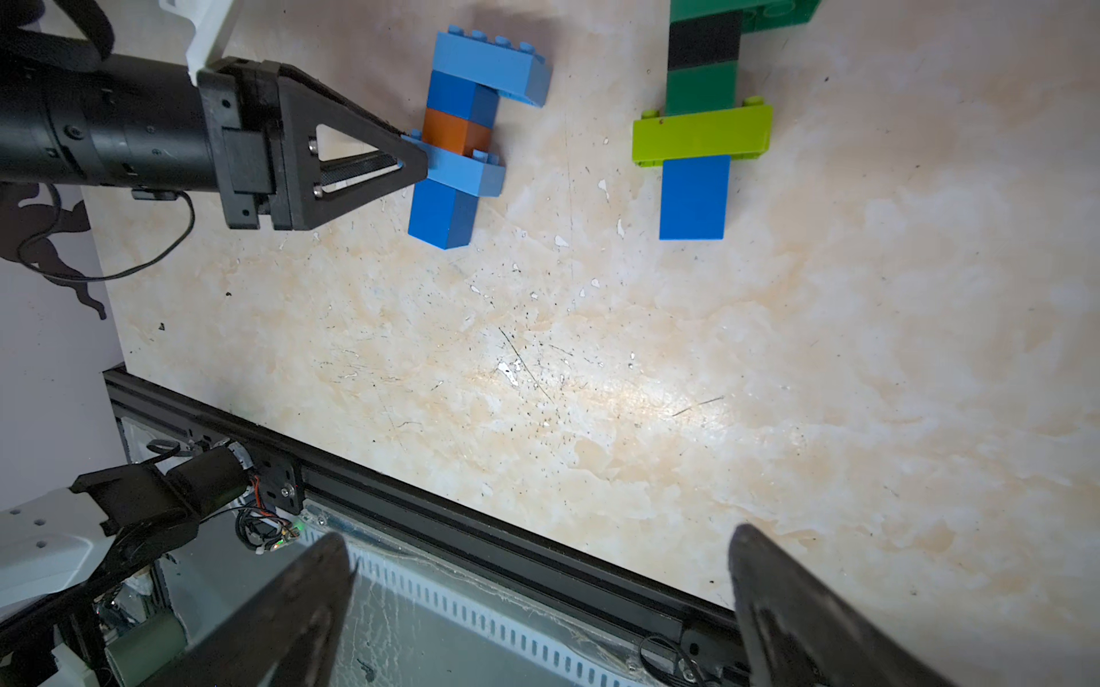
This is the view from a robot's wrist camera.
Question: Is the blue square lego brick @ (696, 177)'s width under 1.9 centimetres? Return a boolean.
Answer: False

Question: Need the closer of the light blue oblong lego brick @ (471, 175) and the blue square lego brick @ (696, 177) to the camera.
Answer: The blue square lego brick

